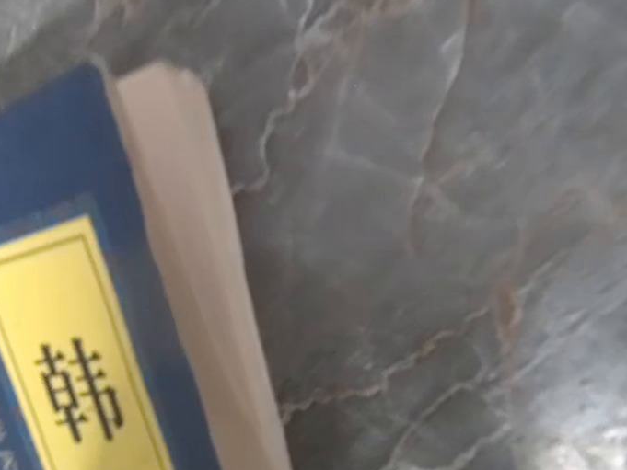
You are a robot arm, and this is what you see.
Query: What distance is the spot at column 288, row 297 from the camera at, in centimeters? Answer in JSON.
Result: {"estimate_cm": 11.0}
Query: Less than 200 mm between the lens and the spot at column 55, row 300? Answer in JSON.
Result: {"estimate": true}
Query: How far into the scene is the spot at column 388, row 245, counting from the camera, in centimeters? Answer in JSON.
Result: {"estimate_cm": 10.7}
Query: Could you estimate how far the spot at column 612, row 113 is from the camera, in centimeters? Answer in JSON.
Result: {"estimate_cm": 10.2}
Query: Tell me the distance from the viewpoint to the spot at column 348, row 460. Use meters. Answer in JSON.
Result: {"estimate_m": 0.110}
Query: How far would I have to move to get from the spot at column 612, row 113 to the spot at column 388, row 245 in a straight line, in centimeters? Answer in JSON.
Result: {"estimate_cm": 3.7}
